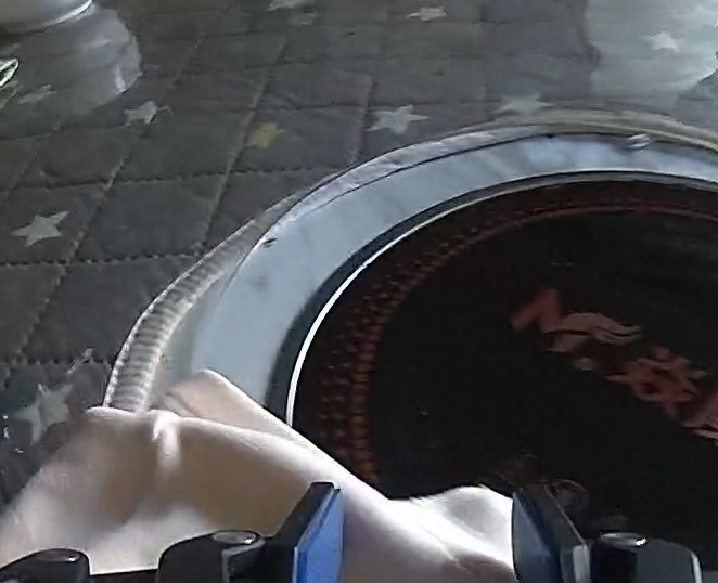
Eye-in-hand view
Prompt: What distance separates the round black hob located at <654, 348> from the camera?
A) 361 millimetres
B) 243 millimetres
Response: B

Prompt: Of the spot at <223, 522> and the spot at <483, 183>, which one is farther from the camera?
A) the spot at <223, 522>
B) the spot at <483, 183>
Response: B

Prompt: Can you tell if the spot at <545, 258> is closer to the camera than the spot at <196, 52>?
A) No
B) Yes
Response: B

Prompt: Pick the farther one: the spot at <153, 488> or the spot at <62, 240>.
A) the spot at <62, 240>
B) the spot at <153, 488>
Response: A

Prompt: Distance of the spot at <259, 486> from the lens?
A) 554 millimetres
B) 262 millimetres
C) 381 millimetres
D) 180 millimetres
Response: D

